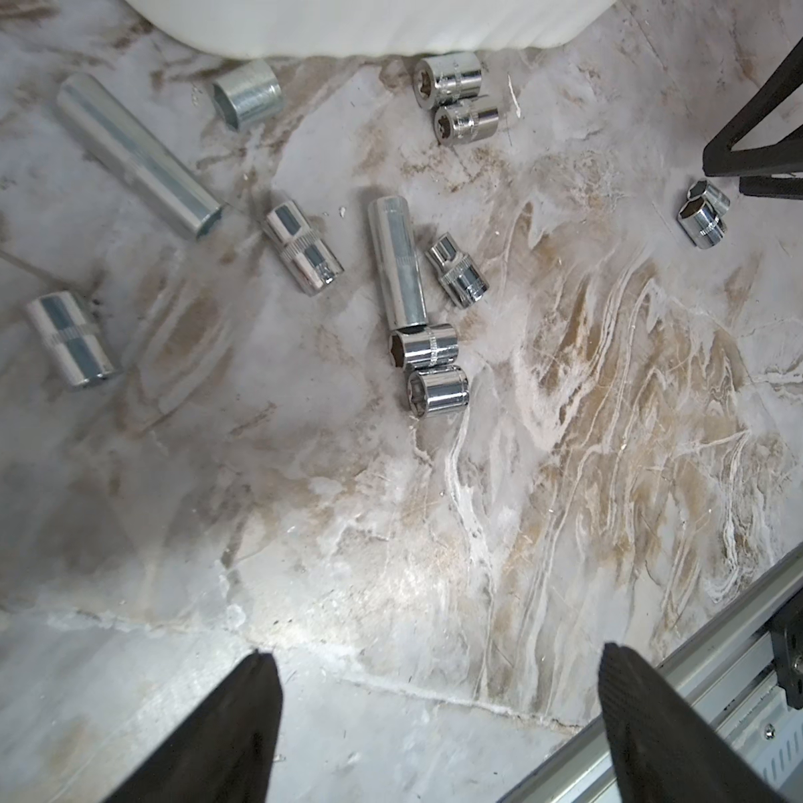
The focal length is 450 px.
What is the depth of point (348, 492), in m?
0.182
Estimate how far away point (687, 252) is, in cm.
28.0
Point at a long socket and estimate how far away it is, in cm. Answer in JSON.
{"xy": [94, 115], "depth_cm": 13.2}
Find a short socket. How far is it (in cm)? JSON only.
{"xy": [459, 277], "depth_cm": 19.1}
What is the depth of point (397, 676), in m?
0.192
